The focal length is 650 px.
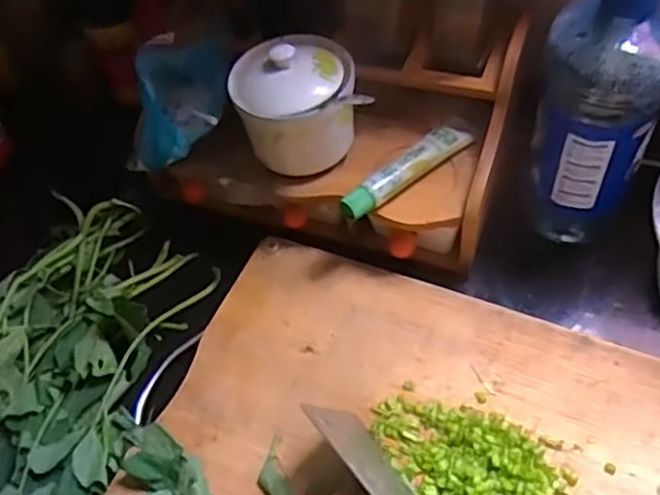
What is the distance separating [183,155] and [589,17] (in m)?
0.345

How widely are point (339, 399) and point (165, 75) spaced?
0.332 m

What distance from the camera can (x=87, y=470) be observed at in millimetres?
470

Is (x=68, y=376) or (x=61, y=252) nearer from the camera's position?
(x=68, y=376)

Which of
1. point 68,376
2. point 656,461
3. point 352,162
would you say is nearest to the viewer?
point 656,461

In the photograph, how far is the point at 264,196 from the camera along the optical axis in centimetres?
58.8

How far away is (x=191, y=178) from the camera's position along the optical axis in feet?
1.959

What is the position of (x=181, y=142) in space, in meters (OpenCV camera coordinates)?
(-0.129, -0.091, 0.567)

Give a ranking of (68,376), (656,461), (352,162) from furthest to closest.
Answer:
(352,162), (68,376), (656,461)

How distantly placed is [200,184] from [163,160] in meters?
0.041

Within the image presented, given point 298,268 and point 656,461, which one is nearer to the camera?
point 656,461

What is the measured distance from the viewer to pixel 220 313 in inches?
21.90

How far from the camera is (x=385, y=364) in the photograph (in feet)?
1.685

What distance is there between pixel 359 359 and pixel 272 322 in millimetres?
80

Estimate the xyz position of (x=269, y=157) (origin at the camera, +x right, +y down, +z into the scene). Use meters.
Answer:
(-0.050, -0.076, 0.546)

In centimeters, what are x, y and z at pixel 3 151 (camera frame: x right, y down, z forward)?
(-35.3, -10.3, 70.7)

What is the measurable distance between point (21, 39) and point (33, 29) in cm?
1.6

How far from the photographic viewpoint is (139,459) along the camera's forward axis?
47.8 cm

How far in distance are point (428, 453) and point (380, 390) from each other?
0.198 ft

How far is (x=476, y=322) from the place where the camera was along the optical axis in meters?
0.529

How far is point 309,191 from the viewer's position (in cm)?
55.4

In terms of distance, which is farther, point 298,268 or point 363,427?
point 298,268

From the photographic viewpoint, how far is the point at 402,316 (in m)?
0.540
